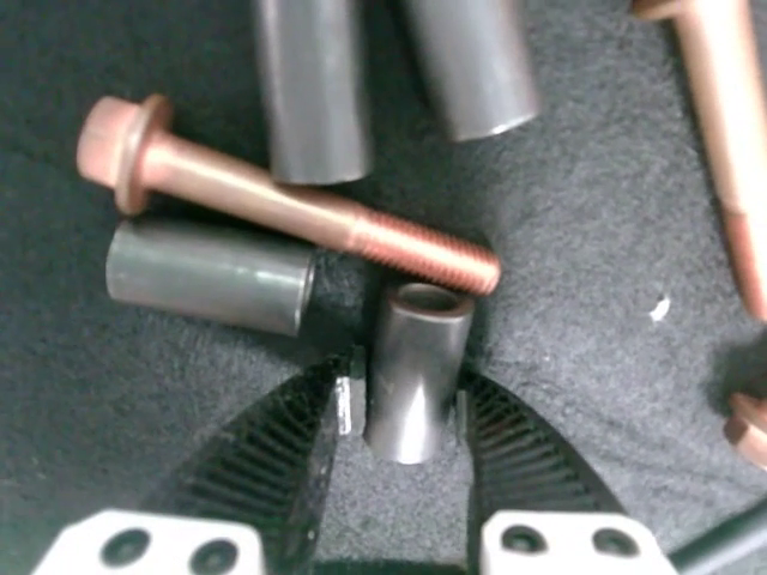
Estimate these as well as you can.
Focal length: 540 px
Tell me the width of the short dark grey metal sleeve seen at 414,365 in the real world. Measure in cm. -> Just about 2.0cm.
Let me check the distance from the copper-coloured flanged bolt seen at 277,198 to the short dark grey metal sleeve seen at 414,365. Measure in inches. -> Around 1.8in.
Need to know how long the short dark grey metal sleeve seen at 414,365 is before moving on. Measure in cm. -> I make the short dark grey metal sleeve seen at 414,365 about 4.2cm.
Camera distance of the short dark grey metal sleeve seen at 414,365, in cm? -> That's 11.8cm.
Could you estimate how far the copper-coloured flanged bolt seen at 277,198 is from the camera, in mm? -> The depth is 118mm.
